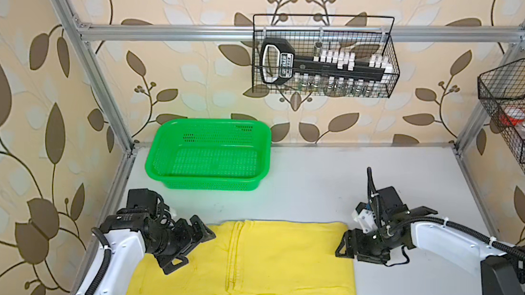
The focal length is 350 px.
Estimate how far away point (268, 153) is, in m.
1.083
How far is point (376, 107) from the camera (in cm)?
114.4
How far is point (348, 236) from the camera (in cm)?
84.5
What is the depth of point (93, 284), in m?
0.467
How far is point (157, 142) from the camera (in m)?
1.124
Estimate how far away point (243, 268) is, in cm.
93.1
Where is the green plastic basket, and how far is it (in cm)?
(186, 153), 120.5 cm
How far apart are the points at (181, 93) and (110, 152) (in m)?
0.323
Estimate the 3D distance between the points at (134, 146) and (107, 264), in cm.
83.3
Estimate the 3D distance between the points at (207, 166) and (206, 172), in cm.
2.7
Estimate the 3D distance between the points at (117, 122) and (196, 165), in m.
0.301
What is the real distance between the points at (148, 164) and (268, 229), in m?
0.418
